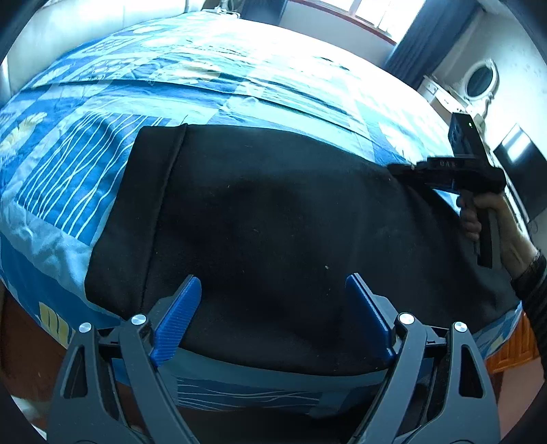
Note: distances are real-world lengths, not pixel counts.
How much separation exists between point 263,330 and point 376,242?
115mm

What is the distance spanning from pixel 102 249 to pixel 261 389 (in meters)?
0.158

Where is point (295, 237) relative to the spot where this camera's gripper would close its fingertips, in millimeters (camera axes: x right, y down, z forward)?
(14, -25, 3)

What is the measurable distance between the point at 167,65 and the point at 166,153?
310mm

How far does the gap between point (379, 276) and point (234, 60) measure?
1.526 ft

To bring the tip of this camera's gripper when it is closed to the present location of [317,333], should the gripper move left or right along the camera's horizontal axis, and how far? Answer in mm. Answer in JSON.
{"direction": "right", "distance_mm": 28}

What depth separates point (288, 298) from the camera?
119 mm

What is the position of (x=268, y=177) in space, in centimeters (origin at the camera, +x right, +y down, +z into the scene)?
(-0.3, -3.2, 14.6)

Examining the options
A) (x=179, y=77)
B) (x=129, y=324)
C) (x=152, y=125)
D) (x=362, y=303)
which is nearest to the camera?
(x=129, y=324)

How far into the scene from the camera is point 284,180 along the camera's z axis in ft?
0.487

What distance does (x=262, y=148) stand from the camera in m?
0.160

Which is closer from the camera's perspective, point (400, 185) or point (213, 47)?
point (400, 185)

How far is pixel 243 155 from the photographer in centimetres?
15.2

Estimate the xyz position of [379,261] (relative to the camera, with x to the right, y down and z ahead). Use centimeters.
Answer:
(8.7, 3.2, 15.5)

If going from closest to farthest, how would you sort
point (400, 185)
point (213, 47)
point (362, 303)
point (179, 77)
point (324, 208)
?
1. point (362, 303)
2. point (324, 208)
3. point (400, 185)
4. point (179, 77)
5. point (213, 47)

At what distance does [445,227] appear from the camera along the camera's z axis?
217 mm

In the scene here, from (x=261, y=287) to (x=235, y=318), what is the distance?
0.078ft

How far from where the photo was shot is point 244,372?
119 millimetres

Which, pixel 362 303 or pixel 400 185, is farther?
pixel 400 185

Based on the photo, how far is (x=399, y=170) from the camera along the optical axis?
0.234 meters

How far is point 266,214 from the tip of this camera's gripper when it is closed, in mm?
40

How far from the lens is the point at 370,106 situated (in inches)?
15.80

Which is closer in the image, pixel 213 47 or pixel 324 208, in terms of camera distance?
pixel 324 208

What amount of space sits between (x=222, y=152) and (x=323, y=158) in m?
0.086

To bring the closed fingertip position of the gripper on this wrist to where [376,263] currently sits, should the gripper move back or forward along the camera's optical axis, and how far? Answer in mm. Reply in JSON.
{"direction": "forward", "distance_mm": 22}

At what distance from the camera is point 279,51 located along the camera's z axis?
18.98 inches

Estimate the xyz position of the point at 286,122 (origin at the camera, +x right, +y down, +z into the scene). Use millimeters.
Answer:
(16, -126, 245)
